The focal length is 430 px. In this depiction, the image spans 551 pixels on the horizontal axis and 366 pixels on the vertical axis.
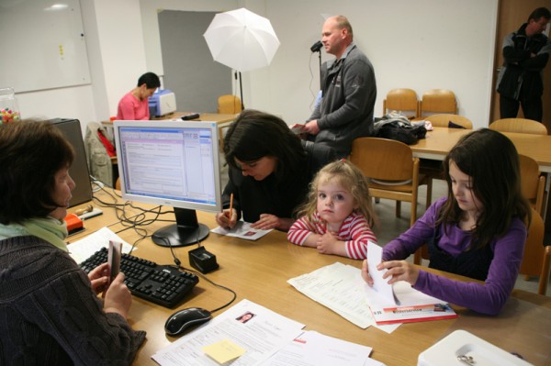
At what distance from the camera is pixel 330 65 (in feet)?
10.8

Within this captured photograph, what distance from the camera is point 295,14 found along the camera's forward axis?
6.47 meters

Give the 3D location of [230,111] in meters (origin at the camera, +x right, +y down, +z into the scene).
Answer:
(-0.63, -1.00, 5.95)

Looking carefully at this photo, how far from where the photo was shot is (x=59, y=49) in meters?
4.55

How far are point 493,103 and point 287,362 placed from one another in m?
5.14

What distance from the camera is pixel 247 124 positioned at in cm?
171

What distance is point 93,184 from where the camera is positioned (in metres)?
2.51

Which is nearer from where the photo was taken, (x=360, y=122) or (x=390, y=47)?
(x=360, y=122)

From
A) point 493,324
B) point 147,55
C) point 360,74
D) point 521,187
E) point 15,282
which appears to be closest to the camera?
point 15,282

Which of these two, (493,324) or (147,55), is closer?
(493,324)

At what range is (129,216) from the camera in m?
1.98

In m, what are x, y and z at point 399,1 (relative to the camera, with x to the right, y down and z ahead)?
(1.60, -2.34, 5.47)

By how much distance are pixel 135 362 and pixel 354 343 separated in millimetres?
527

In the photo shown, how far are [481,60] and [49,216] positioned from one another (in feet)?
17.5

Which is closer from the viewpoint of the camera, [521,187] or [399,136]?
[521,187]

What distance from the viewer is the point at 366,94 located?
307 cm

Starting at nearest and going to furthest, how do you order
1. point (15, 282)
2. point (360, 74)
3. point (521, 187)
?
point (15, 282) < point (521, 187) < point (360, 74)

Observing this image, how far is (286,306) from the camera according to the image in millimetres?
1206

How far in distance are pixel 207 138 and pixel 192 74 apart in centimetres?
496

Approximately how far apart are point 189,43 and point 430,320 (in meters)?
5.68

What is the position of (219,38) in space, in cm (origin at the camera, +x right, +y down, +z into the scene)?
(-56, -143, 422)

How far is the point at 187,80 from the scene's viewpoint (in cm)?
616

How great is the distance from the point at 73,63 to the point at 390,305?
464 centimetres
